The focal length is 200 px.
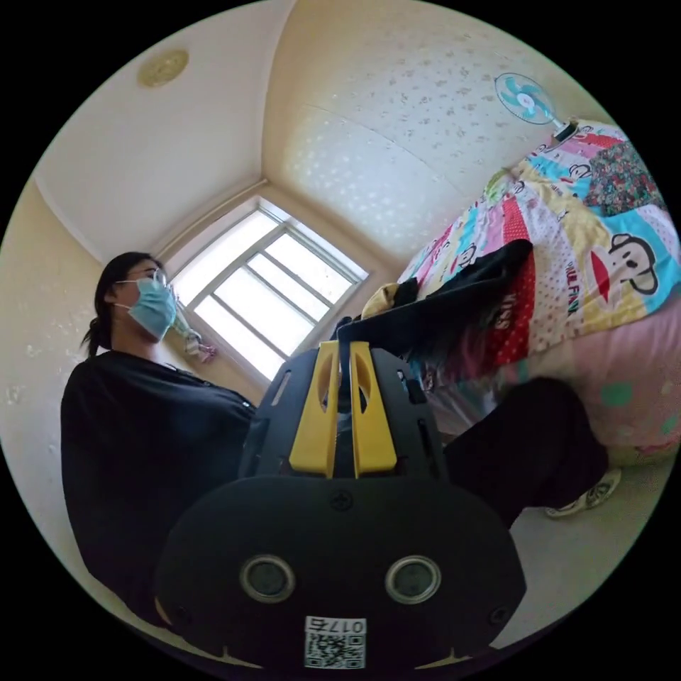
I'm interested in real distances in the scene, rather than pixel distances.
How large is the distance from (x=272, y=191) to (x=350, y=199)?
1.202 m

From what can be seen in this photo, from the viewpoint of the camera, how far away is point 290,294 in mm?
2095

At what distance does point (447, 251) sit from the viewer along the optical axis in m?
0.948

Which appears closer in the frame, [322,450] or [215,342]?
[322,450]

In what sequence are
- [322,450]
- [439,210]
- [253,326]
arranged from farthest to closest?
[253,326], [439,210], [322,450]

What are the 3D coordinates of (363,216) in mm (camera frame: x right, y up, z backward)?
(239, 1375, -1827)

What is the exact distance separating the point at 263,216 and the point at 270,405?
300.9 centimetres

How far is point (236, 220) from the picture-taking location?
212.6 cm

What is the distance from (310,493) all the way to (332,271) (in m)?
2.418

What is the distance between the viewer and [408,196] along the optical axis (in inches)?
53.95

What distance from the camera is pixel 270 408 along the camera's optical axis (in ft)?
0.249

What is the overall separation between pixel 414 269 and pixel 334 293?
40.25 inches

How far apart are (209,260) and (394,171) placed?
219.9 centimetres

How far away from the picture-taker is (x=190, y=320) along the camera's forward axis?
66.10 inches

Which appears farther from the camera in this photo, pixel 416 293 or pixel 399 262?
pixel 399 262

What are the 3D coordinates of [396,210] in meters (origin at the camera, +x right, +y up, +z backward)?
(0.515, 1.270, -1.560)

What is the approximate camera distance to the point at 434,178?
1.108 meters

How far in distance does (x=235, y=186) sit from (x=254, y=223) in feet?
1.880

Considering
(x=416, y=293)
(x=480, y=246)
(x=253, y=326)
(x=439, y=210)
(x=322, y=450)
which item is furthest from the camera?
(x=253, y=326)

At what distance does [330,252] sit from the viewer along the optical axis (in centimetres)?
220.5

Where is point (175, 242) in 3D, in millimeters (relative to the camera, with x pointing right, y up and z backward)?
(-1840, 1161, -1584)

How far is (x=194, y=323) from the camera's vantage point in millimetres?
1685
